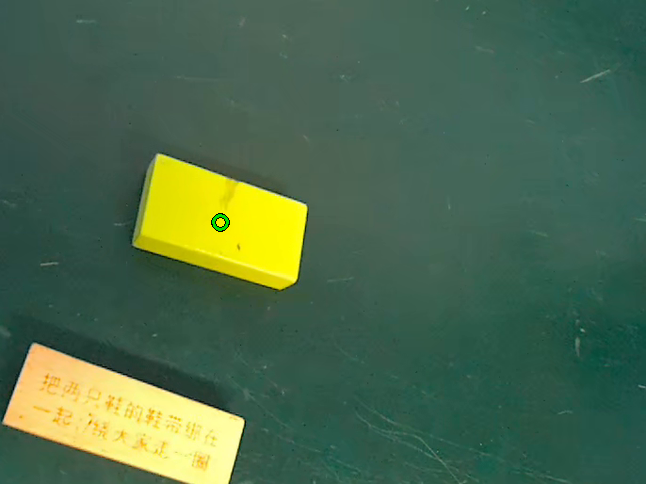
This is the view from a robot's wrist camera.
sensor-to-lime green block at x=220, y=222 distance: 220 mm
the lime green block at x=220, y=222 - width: 31 mm
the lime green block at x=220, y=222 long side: 59 mm
